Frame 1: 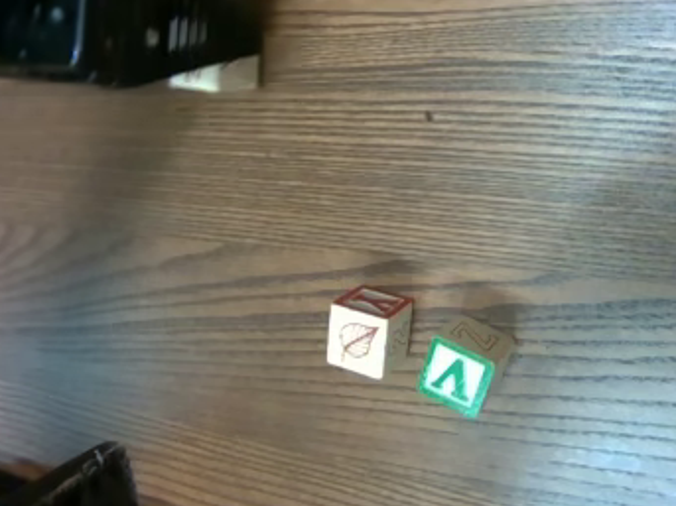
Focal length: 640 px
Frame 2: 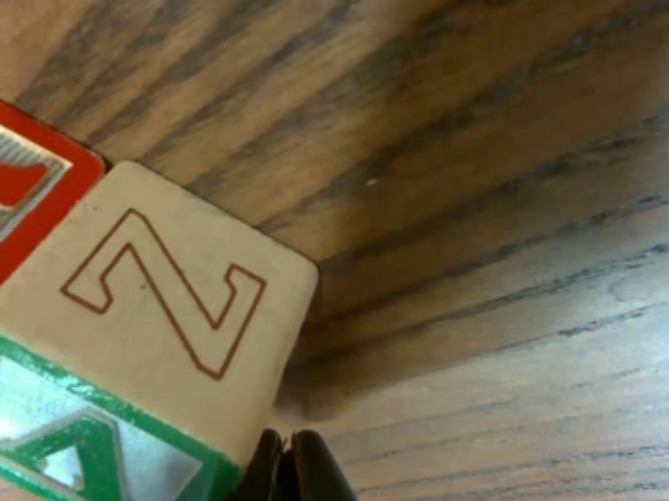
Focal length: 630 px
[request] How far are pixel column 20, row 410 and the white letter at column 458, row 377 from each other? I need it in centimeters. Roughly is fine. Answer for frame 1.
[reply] 38cm.
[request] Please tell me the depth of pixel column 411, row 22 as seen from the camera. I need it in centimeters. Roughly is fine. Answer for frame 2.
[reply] 6cm.
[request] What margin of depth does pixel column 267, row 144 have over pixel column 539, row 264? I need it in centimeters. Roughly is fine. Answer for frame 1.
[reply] 6cm.
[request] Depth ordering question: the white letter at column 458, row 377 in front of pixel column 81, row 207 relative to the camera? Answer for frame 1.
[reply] Yes.
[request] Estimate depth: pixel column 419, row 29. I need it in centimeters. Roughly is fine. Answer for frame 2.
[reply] 6cm.
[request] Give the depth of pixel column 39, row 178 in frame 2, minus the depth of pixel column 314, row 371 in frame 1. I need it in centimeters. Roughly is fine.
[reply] -28cm.
